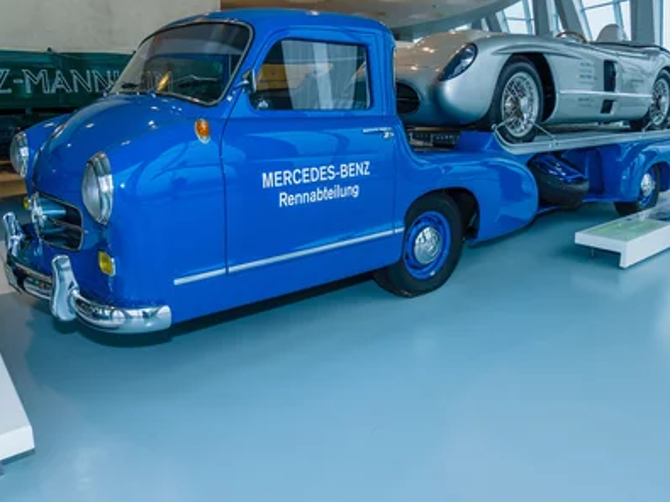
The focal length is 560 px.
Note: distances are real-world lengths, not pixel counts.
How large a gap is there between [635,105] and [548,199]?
1.71 m

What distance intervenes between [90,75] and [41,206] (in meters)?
4.69

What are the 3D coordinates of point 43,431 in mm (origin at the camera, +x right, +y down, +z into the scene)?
(-1153, 713, 2305)

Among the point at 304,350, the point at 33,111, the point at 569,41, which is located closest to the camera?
the point at 304,350

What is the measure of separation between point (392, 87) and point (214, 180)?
1273 mm

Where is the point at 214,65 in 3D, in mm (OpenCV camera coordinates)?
(-585, -908, 2729)

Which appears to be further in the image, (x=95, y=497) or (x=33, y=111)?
(x=33, y=111)

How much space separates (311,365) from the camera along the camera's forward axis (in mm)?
2811

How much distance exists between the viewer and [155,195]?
235 centimetres

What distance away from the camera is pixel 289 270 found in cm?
287

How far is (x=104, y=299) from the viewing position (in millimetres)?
2486

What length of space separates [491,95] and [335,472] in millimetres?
3007

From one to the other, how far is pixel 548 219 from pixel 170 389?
4.44 meters

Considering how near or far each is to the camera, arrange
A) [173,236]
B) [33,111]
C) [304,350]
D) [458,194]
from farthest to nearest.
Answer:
[33,111] → [458,194] → [304,350] → [173,236]

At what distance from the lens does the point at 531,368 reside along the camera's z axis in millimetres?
2718

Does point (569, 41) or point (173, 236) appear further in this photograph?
point (569, 41)

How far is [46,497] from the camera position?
6.39 ft

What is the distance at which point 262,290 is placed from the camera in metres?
2.80

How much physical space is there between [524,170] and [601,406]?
2.12 metres

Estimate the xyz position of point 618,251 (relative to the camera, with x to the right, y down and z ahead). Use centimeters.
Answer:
(212, 0, 412)

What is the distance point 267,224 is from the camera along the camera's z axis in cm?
272

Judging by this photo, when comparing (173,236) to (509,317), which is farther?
(509,317)

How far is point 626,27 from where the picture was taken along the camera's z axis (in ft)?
54.8
